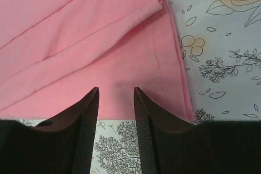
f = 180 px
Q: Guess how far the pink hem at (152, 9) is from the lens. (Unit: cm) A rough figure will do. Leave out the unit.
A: 12
